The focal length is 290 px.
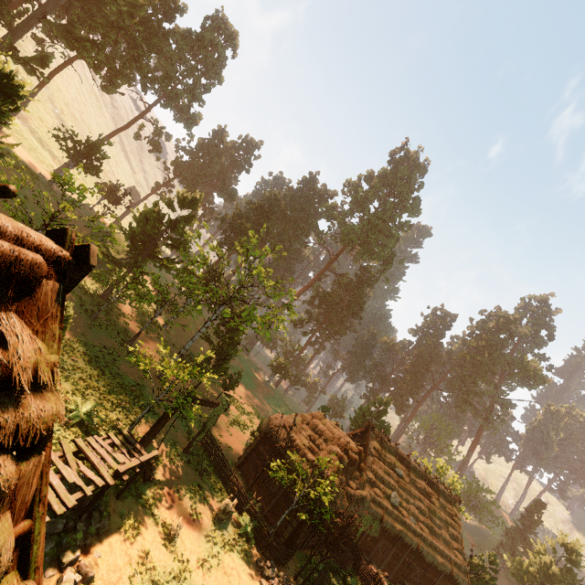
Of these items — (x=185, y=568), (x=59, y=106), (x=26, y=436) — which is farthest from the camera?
(x=59, y=106)

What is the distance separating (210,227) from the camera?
74438 millimetres

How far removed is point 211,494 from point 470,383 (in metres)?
59.1

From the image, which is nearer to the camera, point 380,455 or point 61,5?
point 380,455

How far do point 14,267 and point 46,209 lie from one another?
30774 mm

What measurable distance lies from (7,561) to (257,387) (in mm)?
44257

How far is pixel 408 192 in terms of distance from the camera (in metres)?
57.9

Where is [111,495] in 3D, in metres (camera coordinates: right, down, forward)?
(-6.70, 7.51, 10.80)

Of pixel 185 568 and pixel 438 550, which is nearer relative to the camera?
pixel 185 568

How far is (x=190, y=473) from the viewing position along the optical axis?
16.1m

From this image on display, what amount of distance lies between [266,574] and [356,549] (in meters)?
10.4

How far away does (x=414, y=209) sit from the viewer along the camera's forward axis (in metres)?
57.6

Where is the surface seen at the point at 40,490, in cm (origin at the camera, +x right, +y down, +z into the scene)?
(-307, 242, 357)

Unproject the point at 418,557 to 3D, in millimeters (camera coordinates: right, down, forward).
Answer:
(9802, 20638, 22812)

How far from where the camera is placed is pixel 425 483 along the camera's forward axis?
2653cm

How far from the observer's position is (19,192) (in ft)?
80.8

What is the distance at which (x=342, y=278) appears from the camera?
59.2 meters

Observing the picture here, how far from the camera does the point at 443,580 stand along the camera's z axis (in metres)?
23.4

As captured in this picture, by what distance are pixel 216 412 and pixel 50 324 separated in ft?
48.8

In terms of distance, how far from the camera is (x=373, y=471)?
23.3 meters

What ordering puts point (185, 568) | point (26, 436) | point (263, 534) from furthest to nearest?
point (263, 534), point (185, 568), point (26, 436)

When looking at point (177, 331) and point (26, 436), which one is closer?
point (26, 436)

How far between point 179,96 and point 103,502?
41257 millimetres
